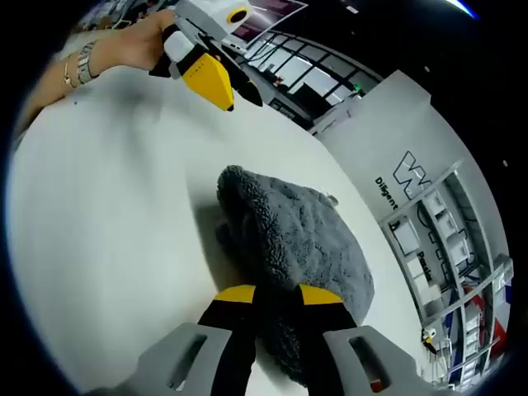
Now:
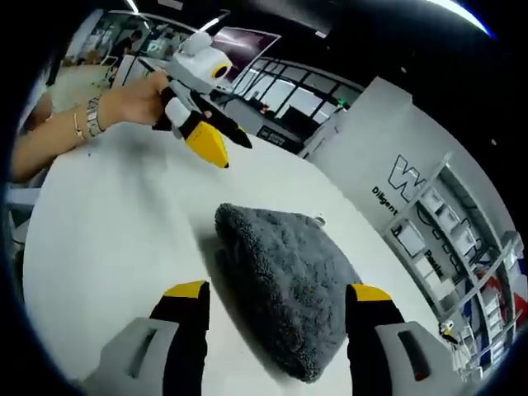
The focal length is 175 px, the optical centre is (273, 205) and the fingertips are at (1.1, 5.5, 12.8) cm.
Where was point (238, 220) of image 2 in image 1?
[251, 189]
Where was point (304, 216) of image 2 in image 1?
[316, 192]
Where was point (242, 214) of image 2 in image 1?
[256, 181]
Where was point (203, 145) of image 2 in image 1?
[203, 81]
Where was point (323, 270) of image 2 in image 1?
[338, 261]
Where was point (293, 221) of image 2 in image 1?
[308, 196]
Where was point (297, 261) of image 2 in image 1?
[312, 250]
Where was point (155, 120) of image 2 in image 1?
[154, 62]
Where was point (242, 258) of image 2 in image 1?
[249, 237]
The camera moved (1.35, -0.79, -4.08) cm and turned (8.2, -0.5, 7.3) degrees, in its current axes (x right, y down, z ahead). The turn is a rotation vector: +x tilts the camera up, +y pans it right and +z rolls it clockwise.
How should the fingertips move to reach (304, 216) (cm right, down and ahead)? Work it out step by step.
Match in image 1: (316, 192)
Lens distortion: too large to triangulate
Depth: about 27.1 cm
Right of the camera = (x - centre x) * depth / focal length = (304 - 273) * 27.1 / 175 = 4.8 cm
Down from the camera = (y - centre y) * depth / focal length = (216 - 205) * 27.1 / 175 = 1.7 cm
From the fingertips = (right, down, depth) - fingertips = (4.8, 1.7, 27.1) - (1.1, 5.5, 12.8) = (3.7, -3.8, 14.3) cm
If I closed now, would that point be between the fingertips? no
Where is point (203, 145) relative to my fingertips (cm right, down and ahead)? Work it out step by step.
Match in image 1: (203, 81)
Lens distortion: too large to triangulate
Depth: about 14.1 cm
Right of the camera: about -6.3 cm
Down from the camera: about -5.4 cm
From the fingertips = (right, down, depth) - fingertips = (-6.3, -5.4, 14.1) - (1.1, 5.5, 12.8) = (-7.4, -10.9, 1.3) cm
If I closed now, would that point be between the fingertips? no
